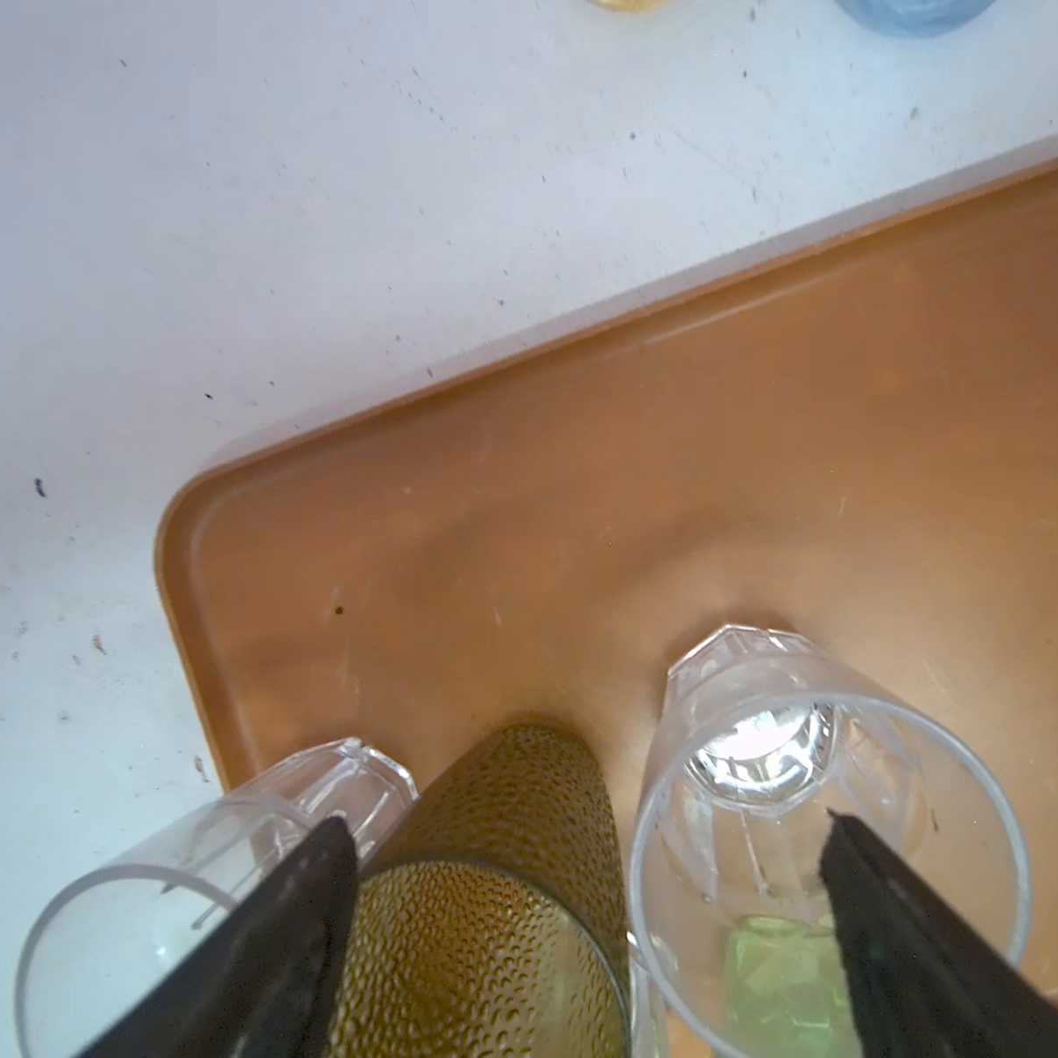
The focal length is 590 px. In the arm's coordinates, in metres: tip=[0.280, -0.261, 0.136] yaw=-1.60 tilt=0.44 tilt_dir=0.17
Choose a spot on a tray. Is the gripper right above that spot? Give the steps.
Tray: at (928, 458)
Where the gripper would land: (613, 654)
Gap right in the image ≈ 0.108 m
Gap up in the image ≈ 0.067 m
Image right, in the arm's axes = (cos(yaw), sin(yaw)) = (cos(-1.60), sin(-1.60)) = (-0.029, -1.000)
Image up, in the arm's axes = (-sin(yaw), cos(yaw)) = (1.000, -0.029)
Move = gap right × image right + gap up × image up = 0.108 × (-0.029, -1.000) + 0.067 × (1.000, -0.029) = (0.064, -0.110) m
Goal = tip + move = (0.280, -0.261) + (0.064, -0.110) = (0.344, -0.371) m
Distance to move = √(0.064² + (-0.110)²) = 0.127 m
Lined up (within 0.02 m)? 0.127 ≥ 0.02, so no
